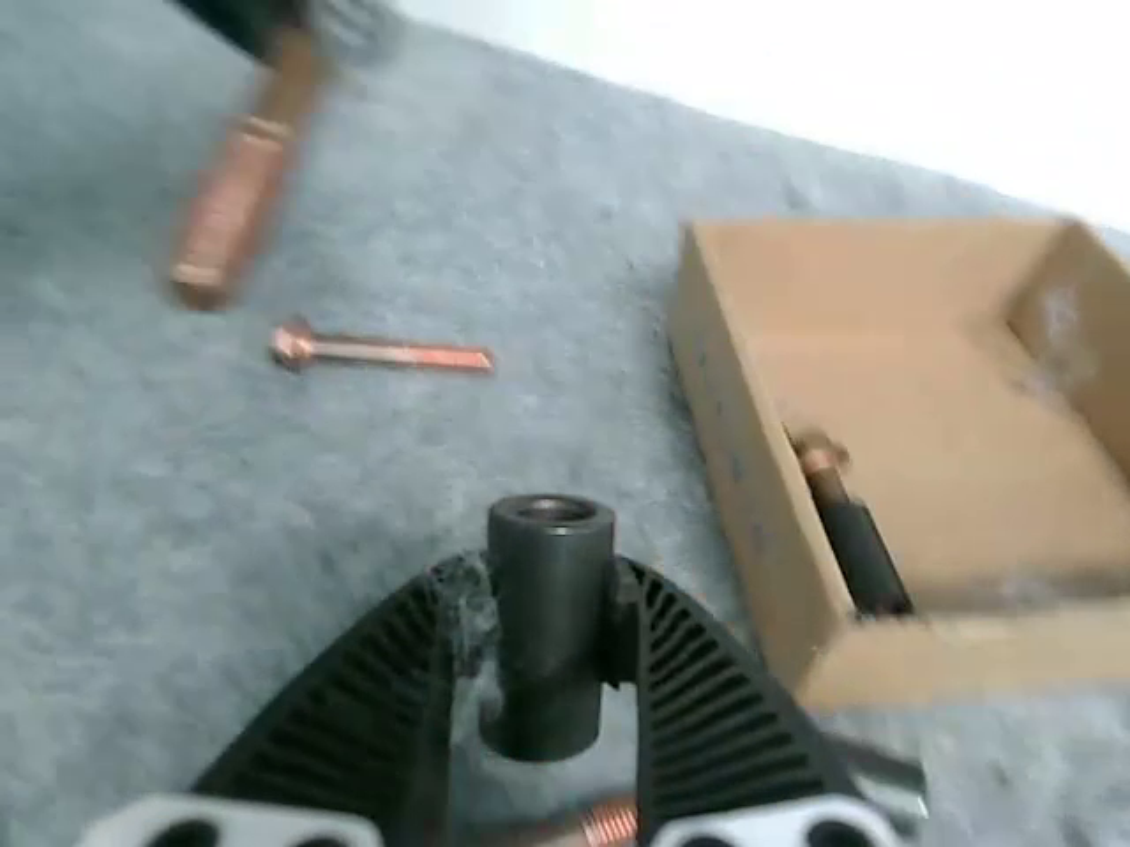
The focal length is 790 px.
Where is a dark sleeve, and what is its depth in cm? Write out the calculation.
Location: (546, 539)
Edges: (552, 759), (555, 495)
Size in pixels = sqrt((555 - 552)^2 + (759 - 495)^2) = 264 px
True size ≈ 3.8 cm
Distance = focal length * true size / size in pixels = 790 * 3.8 / 264 = 11.4 cm
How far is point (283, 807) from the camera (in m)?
0.076
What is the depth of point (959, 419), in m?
0.292
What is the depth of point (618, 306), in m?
0.323
